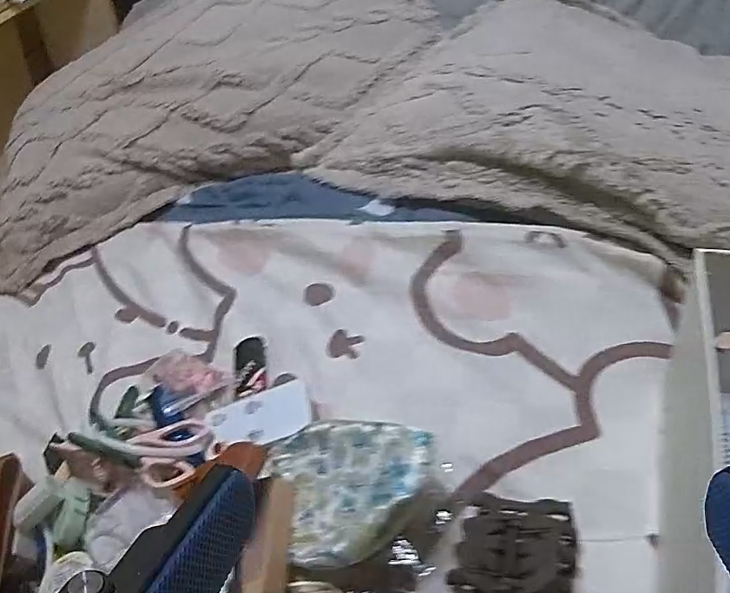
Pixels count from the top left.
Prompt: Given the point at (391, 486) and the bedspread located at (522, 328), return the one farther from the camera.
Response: The bedspread located at (522, 328), it's more distant.

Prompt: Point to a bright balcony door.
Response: I can't tell, because I don't see any bright balcony door.

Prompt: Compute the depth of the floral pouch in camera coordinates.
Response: The floral pouch sits about 10.6 inches away.

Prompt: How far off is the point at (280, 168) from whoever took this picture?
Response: 24.3 inches.

